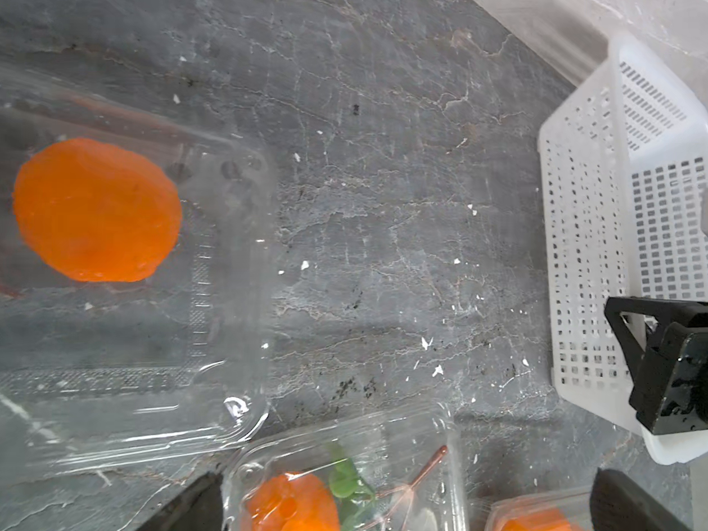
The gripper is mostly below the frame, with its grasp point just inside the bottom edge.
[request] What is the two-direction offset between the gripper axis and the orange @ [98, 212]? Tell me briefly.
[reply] Shift 12.8 centimeters left and 4.3 centimeters up.
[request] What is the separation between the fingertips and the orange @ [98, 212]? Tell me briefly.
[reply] approx 16.1 centimeters
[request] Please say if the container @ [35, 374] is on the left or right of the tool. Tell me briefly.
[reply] My answer: left.
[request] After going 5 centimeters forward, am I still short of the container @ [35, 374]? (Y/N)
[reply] Y.
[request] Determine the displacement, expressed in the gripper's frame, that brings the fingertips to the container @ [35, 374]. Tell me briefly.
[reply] It's 17.1 centimeters left, 2.3 centimeters down and 7.4 centimeters forward.
